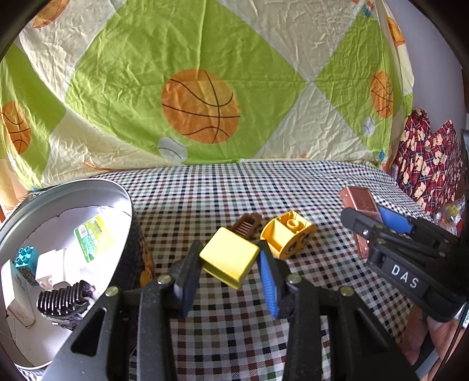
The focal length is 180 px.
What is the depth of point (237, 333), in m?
0.120
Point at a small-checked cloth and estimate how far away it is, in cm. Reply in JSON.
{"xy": [308, 190], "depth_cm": 32.2}
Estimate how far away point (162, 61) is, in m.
0.233
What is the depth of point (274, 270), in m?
0.085
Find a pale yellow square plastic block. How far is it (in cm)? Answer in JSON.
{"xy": [230, 265], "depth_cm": 9.8}
